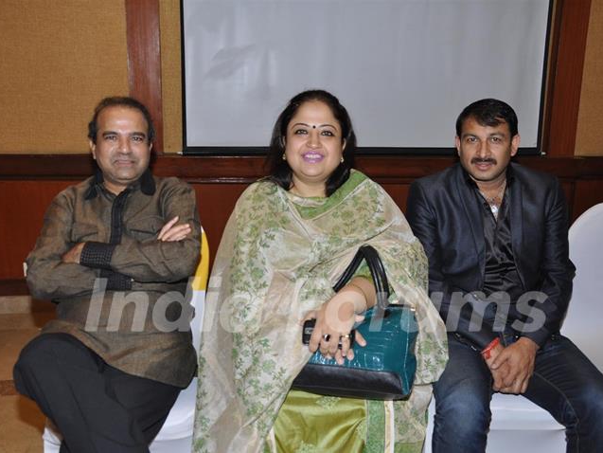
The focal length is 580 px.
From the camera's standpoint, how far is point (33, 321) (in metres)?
3.44

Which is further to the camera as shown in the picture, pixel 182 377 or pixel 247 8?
pixel 247 8

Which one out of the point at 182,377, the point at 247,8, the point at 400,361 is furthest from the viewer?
the point at 247,8

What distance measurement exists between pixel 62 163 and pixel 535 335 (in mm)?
2640

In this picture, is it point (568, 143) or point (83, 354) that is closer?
point (83, 354)

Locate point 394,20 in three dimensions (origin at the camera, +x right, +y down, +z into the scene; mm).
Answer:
(542, -1203, 3356)

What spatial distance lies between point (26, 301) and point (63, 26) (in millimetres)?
1639

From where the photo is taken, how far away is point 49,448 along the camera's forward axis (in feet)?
5.58

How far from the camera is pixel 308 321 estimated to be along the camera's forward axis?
1.59 meters

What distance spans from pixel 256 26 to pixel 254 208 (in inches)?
70.3

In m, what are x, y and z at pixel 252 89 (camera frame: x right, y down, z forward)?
(-0.29, -0.80, 3.36)

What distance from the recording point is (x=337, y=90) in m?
3.44

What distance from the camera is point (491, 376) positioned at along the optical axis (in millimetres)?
1833

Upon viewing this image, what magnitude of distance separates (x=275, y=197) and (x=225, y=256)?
0.82ft

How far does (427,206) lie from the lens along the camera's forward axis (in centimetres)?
201

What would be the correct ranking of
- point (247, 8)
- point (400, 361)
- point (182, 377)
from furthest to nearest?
1. point (247, 8)
2. point (182, 377)
3. point (400, 361)

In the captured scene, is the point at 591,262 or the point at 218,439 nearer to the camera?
the point at 218,439

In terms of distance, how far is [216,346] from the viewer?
1.80 metres

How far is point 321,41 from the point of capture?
3348 millimetres

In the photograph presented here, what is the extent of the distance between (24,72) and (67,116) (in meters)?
0.32

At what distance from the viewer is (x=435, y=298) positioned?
197cm

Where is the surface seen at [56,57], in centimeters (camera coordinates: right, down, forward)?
(-135, -93, 322)

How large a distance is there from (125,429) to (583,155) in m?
3.21
